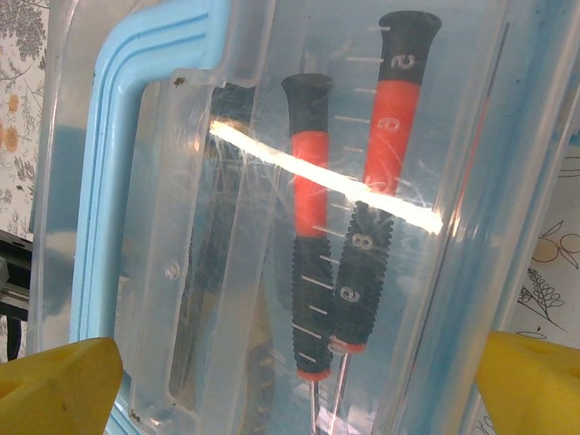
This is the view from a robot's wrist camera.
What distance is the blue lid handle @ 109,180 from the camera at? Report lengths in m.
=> 0.085 meters.
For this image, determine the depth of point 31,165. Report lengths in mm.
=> 373 millimeters.
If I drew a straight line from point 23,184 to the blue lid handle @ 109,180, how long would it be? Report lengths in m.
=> 0.393 meters.
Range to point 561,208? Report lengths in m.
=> 0.149 meters.
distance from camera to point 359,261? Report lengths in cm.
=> 12.0 centimeters.
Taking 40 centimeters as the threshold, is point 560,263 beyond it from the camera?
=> No.
